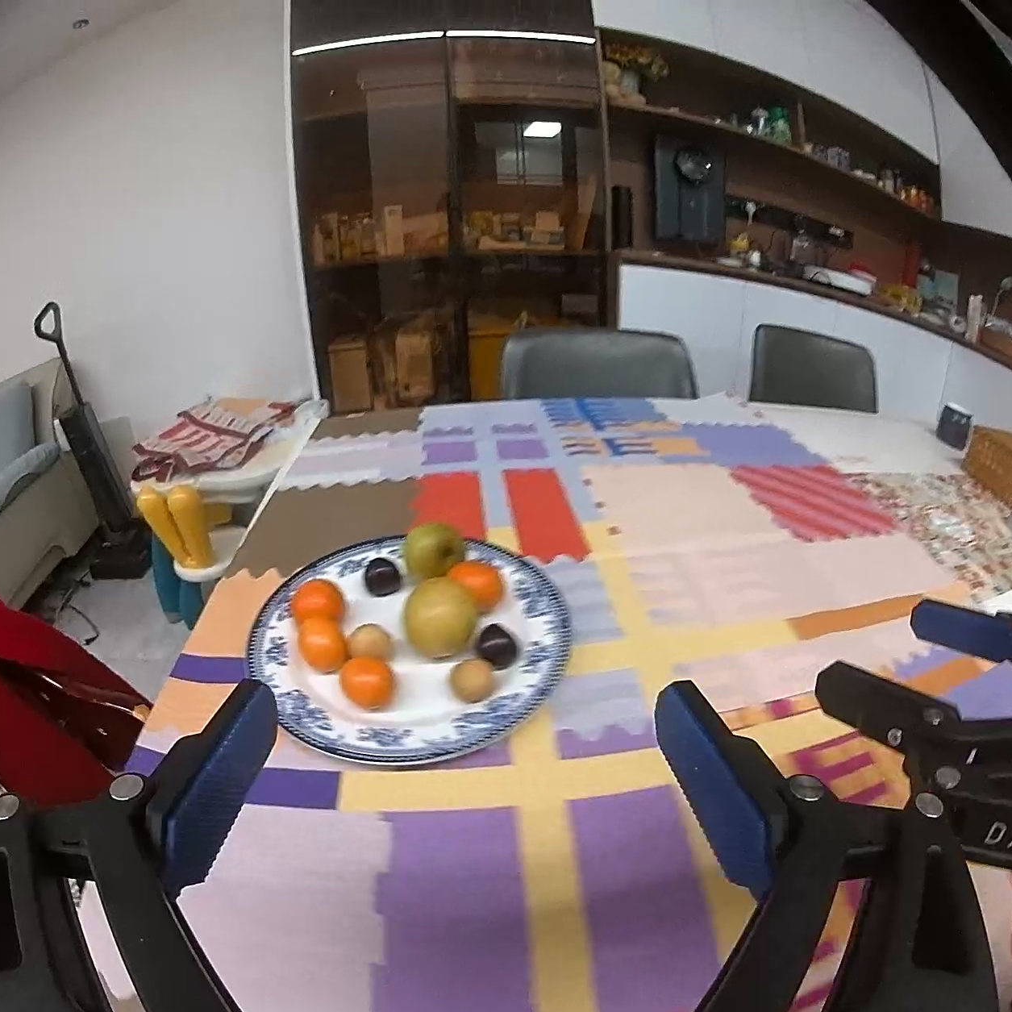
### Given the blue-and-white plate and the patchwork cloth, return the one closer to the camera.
the blue-and-white plate

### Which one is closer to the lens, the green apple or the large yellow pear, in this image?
the large yellow pear

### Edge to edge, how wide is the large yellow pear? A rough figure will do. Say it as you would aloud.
forty-six millimetres

